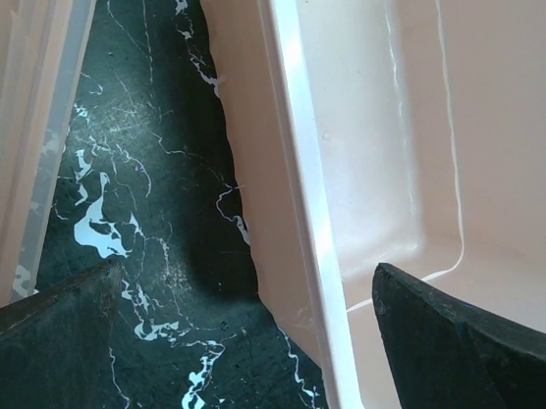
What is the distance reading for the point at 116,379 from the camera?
28.7cm

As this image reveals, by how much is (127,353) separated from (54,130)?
0.517 feet

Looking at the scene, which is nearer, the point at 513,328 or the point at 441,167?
the point at 513,328

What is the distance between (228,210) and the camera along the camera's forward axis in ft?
1.030

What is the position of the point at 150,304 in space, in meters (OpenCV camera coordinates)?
(-0.087, 0.071, 0.294)

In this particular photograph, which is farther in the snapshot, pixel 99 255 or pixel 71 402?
pixel 99 255

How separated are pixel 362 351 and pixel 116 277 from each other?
17.2 cm

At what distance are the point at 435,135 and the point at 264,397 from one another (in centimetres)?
25.6

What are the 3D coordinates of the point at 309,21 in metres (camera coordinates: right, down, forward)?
(0.027, -0.139, 0.326)

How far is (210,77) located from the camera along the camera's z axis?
0.990ft

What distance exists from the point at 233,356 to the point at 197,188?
5.25 inches

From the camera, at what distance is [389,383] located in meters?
0.228

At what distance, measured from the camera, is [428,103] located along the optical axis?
0.353 metres

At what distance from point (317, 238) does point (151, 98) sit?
0.169 meters

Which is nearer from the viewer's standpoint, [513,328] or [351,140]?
[513,328]

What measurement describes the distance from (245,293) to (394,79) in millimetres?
217

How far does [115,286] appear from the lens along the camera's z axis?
143mm

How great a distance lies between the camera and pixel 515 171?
0.308 metres

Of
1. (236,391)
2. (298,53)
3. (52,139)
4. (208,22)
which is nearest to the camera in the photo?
(298,53)

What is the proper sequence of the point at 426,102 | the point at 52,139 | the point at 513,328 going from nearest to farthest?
the point at 513,328
the point at 52,139
the point at 426,102

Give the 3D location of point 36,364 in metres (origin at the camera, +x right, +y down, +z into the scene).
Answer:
(-0.051, 0.035, 0.088)

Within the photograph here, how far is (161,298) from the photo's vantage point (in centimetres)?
29.7

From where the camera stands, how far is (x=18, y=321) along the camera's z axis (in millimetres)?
85
